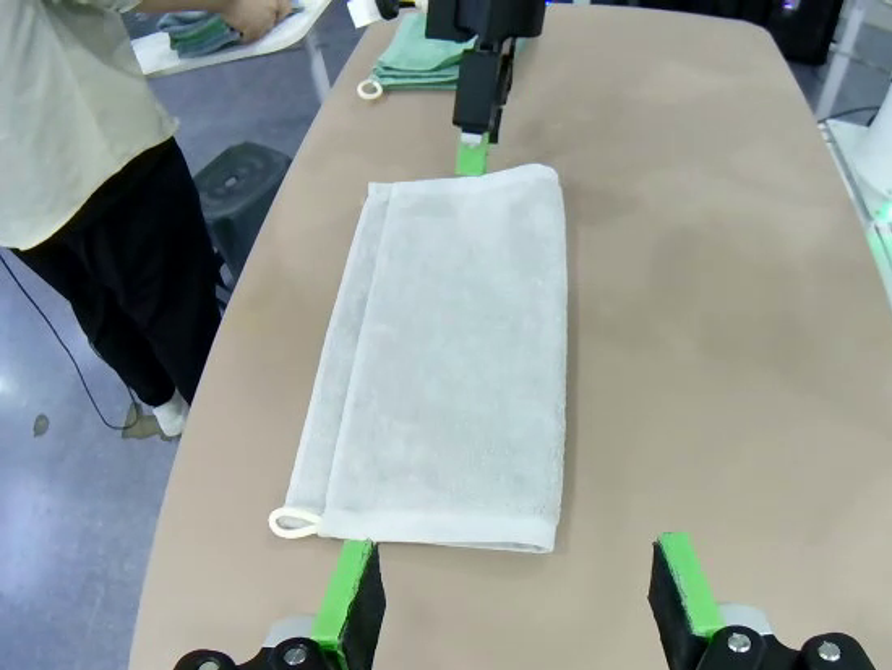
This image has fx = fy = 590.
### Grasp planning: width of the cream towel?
191 mm

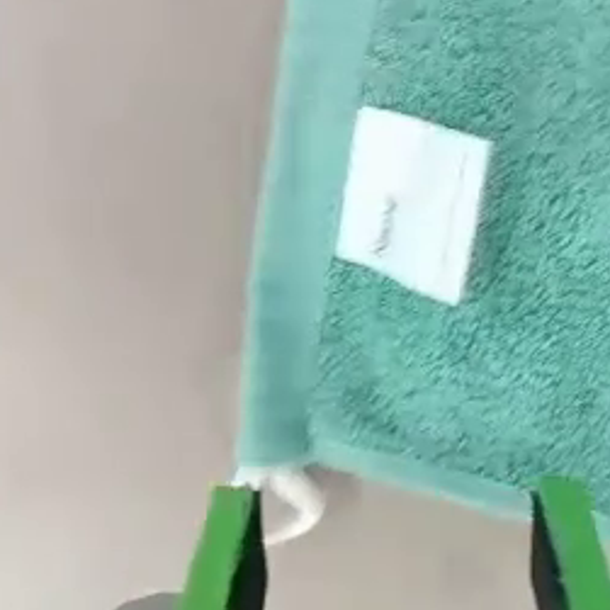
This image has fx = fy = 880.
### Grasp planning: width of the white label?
27 mm

